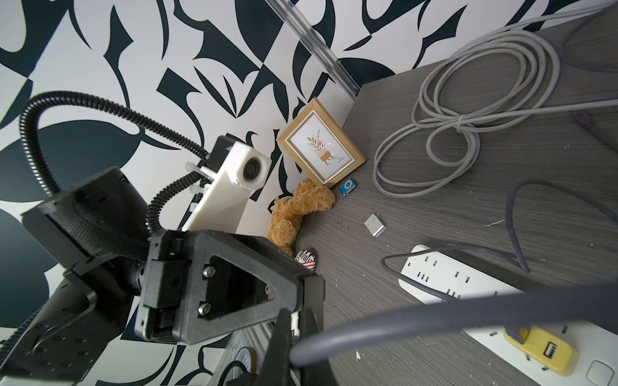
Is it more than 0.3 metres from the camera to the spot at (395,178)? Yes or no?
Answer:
yes
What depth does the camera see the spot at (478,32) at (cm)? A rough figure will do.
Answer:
Estimated at 44 centimetres.
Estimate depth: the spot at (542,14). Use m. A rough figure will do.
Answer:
Around 0.37 metres.
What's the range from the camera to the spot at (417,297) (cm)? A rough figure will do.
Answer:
I'd say 32 centimetres.
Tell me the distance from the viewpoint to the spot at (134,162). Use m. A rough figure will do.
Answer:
It's 0.48 metres away.
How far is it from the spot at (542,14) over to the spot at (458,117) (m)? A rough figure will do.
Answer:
Around 0.21 metres, point to point.
